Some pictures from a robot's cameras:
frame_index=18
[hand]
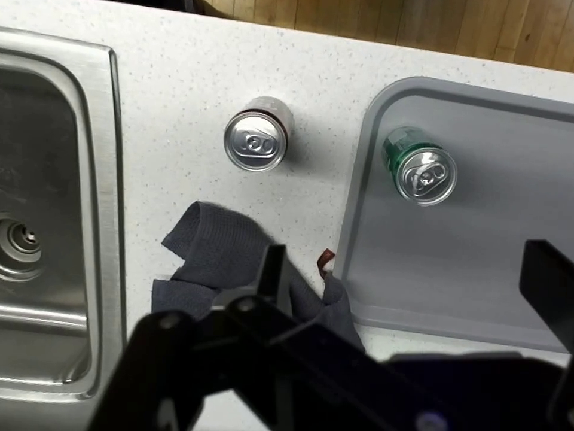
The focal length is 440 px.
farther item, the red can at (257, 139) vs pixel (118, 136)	pixel (118, 136)
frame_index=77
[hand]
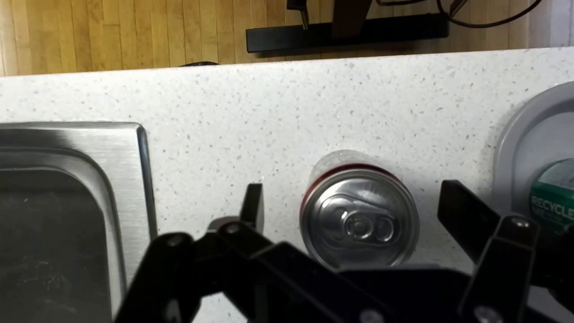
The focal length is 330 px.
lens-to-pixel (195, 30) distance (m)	1.135
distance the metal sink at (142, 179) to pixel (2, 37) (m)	1.451
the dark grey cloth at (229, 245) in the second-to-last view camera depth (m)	0.504
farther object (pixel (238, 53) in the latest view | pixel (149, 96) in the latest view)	pixel (238, 53) in the latest view
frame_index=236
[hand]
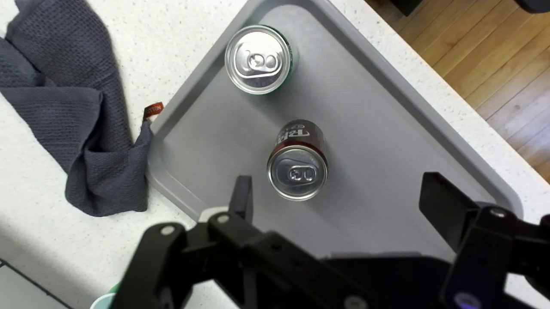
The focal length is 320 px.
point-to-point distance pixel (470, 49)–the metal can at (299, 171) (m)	1.090
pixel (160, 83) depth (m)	0.382
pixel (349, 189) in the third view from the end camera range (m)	0.482
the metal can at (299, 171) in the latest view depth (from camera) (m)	0.281
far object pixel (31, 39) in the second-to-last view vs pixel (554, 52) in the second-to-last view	pixel (31, 39) in the second-to-last view
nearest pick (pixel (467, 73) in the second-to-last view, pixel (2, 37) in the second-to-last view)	pixel (467, 73) in the second-to-last view
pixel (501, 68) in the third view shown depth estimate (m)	1.086
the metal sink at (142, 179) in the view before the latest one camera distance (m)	0.267
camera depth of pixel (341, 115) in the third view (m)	0.367
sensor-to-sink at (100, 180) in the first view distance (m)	0.514
